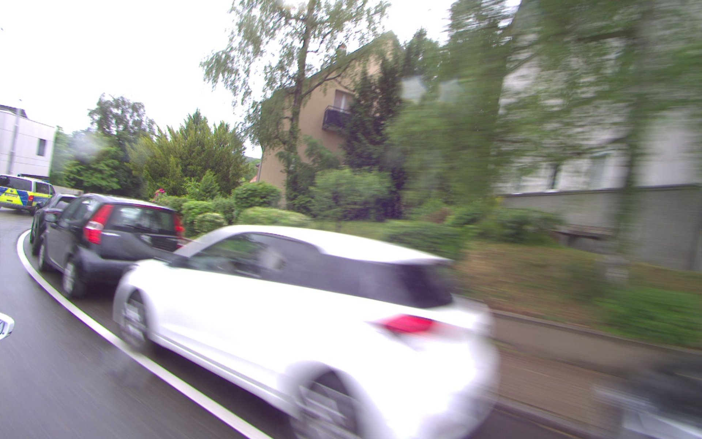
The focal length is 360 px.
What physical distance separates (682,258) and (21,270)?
1354 centimetres

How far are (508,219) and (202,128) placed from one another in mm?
24434

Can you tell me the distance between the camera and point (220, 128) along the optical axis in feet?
89.2

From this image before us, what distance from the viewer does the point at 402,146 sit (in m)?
5.72

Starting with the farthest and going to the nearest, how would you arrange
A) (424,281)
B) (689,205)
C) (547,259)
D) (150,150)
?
(150,150) → (689,205) → (547,259) → (424,281)

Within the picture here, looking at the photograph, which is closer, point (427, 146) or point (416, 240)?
point (427, 146)

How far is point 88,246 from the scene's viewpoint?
5.24m

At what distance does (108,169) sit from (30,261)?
4883cm

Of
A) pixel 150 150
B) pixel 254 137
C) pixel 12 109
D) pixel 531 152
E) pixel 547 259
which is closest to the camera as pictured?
pixel 531 152

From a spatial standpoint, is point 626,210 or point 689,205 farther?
point 689,205

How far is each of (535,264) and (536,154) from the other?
313 cm

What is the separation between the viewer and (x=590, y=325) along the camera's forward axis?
492 cm

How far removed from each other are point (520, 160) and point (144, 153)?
24725 mm

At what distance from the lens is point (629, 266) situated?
556 centimetres

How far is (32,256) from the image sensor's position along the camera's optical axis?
27.7ft

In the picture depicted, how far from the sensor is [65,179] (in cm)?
4389

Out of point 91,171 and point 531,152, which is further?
point 91,171

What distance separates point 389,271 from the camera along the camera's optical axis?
247 centimetres

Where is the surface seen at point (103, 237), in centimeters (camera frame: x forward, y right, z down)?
(534, -369, 11)

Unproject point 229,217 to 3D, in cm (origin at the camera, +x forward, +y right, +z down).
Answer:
(1617, -551, -53)

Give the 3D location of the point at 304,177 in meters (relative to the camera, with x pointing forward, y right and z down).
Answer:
(17.89, -2.41, -2.46)

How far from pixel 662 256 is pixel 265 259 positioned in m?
9.62

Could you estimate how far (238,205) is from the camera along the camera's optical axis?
14632 millimetres
